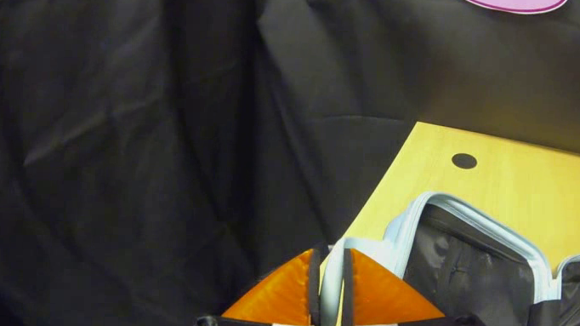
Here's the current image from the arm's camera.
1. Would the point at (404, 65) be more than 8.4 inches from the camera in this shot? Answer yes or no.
Yes
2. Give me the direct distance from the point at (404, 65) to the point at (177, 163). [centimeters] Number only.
52.0
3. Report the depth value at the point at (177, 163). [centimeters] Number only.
51.8
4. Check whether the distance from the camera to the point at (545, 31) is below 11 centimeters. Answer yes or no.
No
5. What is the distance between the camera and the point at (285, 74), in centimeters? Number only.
70.3
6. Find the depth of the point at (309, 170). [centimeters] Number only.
74.9
